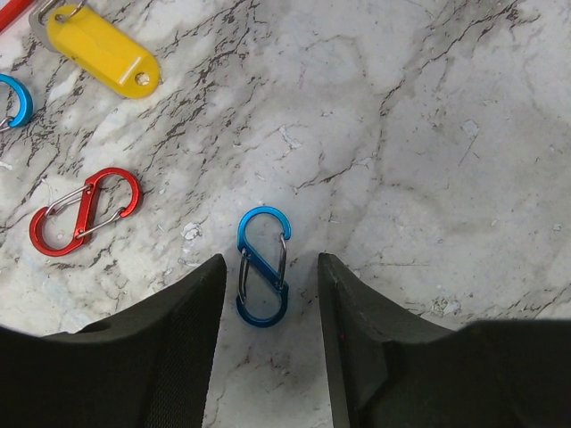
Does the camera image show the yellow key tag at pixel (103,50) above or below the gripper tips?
Above.
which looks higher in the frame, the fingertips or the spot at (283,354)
The fingertips.
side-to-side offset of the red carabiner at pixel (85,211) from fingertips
7.8 centimetres to the left.
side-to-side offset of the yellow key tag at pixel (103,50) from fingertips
6.9 centimetres to the left.
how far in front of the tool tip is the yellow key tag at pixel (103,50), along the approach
6.5 centimetres.
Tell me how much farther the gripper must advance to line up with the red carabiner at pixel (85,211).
1.5 centimetres.
